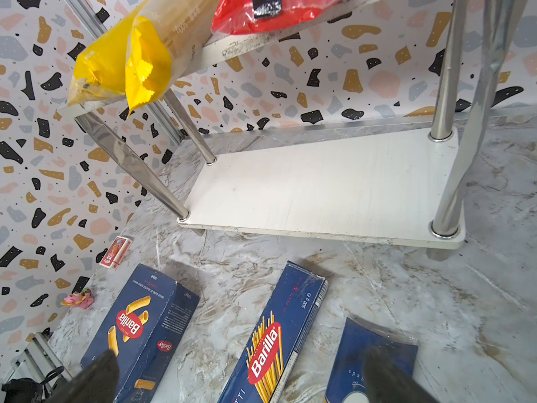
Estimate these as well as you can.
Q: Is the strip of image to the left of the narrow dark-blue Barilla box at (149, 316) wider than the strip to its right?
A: no
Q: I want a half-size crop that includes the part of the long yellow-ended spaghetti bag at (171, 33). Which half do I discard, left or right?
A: right
